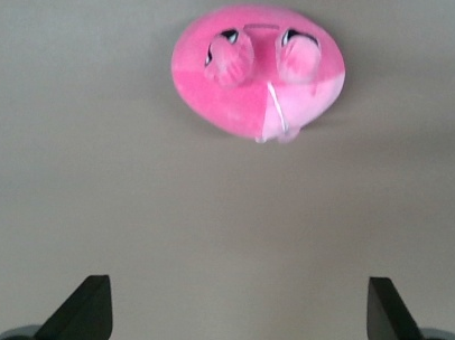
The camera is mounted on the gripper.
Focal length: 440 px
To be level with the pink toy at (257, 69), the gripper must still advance 25.6 cm.
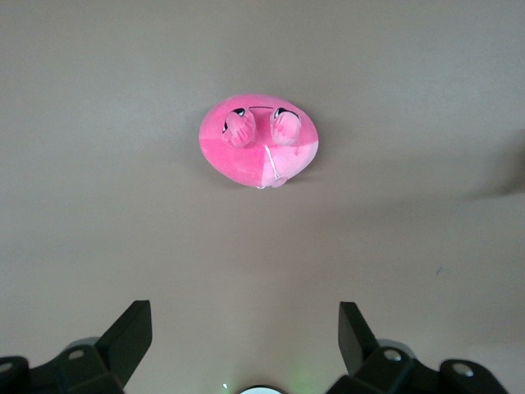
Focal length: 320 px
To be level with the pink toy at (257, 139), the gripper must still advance 29.2 cm.
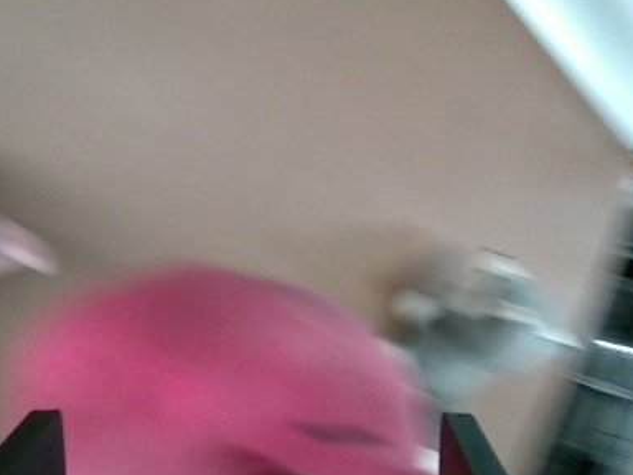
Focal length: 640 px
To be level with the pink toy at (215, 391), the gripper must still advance 6.2 cm.
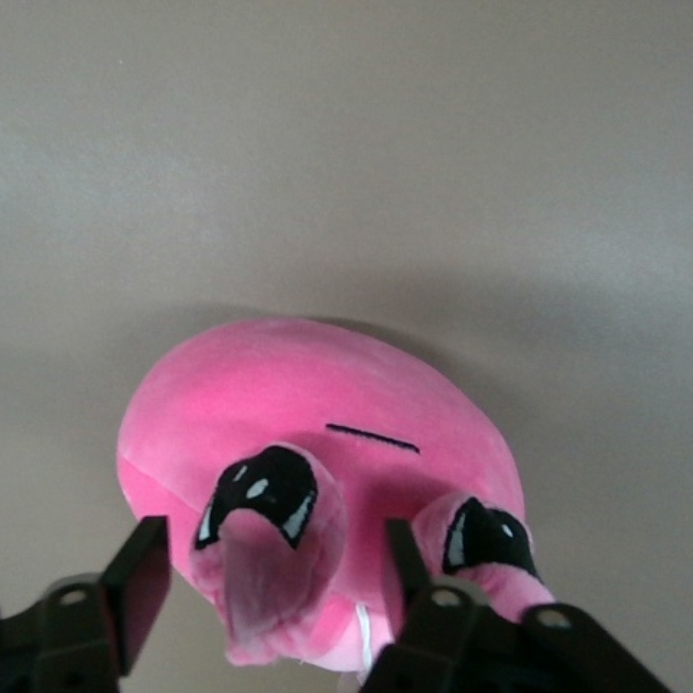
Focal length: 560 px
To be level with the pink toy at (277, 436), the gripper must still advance 3.0 cm.
